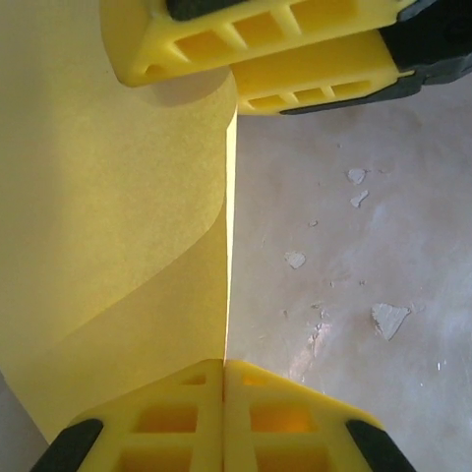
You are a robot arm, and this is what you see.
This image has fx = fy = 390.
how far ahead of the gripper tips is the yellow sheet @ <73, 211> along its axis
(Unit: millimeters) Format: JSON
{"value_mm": 38}

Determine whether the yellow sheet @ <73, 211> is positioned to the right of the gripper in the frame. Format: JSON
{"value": false}

